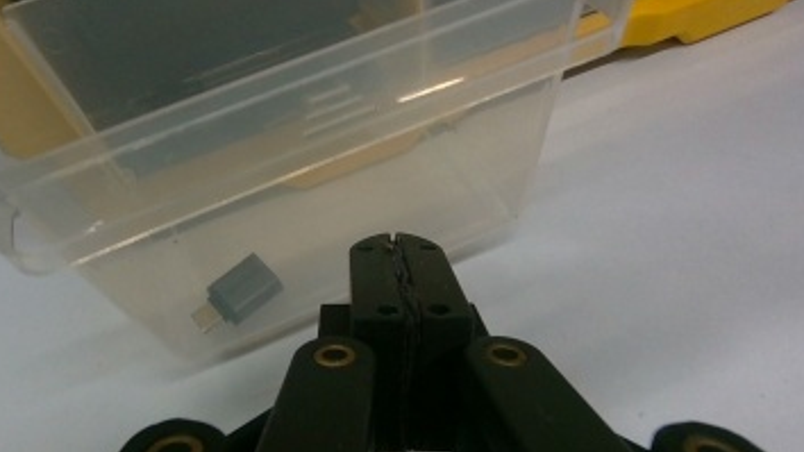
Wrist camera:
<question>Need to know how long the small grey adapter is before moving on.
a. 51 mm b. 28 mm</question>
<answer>b.</answer>
